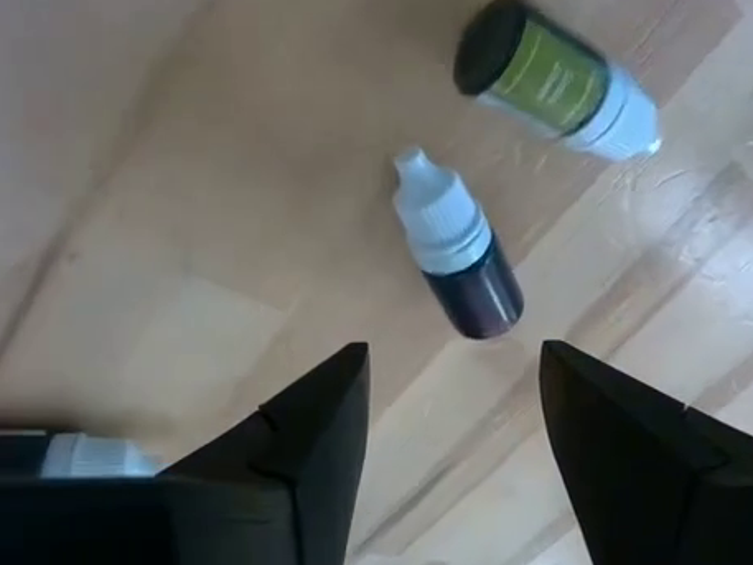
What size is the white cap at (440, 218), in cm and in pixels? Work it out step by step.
Real size: about 2.7 cm
Opposite edges: (406, 150), (464, 267)
Size in pixels = sqrt((464 - 406)^2 + (267 - 150)^2) = 131 px
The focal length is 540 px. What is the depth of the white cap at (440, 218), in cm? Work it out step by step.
Distance = focal length * real size / size in pixels = 540 * 2.7 / 131 = 11.1 cm
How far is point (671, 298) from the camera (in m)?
0.164
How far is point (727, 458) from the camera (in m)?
0.061
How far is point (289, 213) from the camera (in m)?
0.115
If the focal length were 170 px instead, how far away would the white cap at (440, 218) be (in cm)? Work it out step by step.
Distance = focal length * real size / size in pixels = 170 * 2.7 / 131 = 3.5 cm
